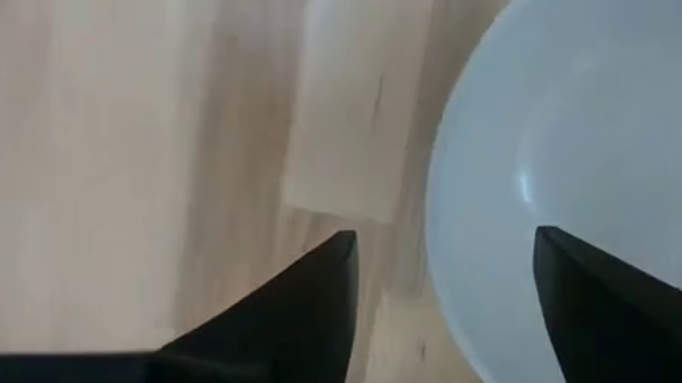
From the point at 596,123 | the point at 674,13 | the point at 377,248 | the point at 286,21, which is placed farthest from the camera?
the point at 377,248

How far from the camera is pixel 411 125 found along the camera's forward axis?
0.627ft

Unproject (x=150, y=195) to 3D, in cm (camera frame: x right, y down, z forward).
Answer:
(-7.2, 0.1, 20.6)

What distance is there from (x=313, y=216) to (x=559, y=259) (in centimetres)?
12.6

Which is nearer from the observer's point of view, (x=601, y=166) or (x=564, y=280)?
(x=564, y=280)

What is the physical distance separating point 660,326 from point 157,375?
57mm

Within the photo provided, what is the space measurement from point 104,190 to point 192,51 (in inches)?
2.52

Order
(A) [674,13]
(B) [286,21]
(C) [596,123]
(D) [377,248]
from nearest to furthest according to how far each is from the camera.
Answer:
(A) [674,13] → (C) [596,123] → (B) [286,21] → (D) [377,248]

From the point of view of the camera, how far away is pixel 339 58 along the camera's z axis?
0.612 feet

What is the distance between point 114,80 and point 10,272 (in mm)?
90

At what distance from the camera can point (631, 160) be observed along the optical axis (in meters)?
0.166

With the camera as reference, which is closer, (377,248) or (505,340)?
(505,340)

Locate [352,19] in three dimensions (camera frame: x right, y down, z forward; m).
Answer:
(0.004, -0.061, 0.182)

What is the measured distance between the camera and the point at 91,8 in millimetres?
188

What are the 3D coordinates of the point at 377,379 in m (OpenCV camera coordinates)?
(0.016, 0.079, 0.222)

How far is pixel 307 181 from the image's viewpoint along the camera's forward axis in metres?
0.200

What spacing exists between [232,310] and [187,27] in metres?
0.143

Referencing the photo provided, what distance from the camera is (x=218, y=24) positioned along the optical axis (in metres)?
0.186

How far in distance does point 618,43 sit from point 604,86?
1.4cm

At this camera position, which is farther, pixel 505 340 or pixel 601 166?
pixel 601 166

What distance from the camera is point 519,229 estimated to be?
0.551ft

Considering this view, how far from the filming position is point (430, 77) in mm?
186

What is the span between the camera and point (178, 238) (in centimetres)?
21.1
